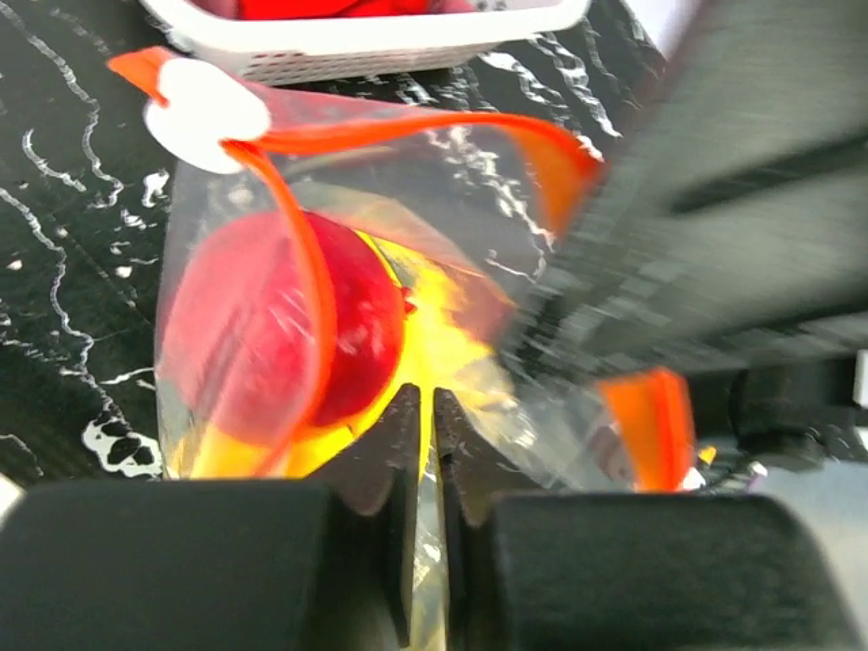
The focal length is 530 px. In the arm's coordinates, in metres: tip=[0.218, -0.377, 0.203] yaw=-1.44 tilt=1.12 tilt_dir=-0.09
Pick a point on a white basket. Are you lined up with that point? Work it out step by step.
White basket: pixel (312, 53)
Where the gripper would land if lowered vertically: (429, 399)
Offset right in the picture ≈ -0.025 m
Offset up in the picture ≈ 0.166 m
Picture right, in the arm's axes = (cos(yaw), sin(yaw)) = (cos(-1.44), sin(-1.44)) = (0.130, -0.991)
Picture up, in the arm's axes = (-sin(yaw), cos(yaw)) = (0.991, 0.130)
Move = offset right × picture right + offset up × picture up = -0.025 × (0.130, -0.991) + 0.166 × (0.991, 0.130) = (0.161, 0.046) m
Target = tip + move = (0.218, -0.377) + (0.161, 0.046) = (0.379, -0.331) m
Length of the move = √(0.161² + 0.046²) = 0.167 m
Lined up (within 0.02 m)? 0.167 ≥ 0.02, so no
